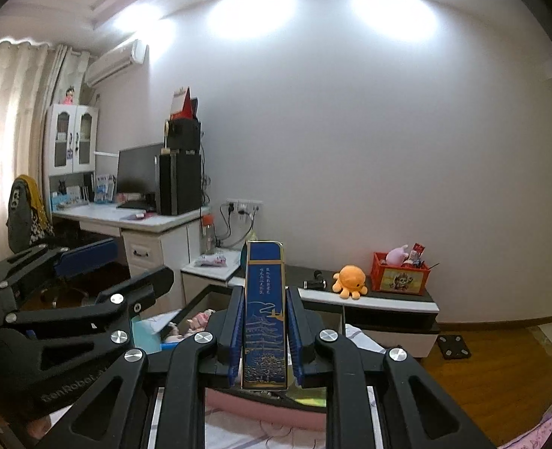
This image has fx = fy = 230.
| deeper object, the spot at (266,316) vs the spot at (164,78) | The spot at (164,78) |
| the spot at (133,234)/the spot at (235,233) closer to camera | The spot at (133,234) |
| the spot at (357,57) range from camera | 111.6 centimetres |
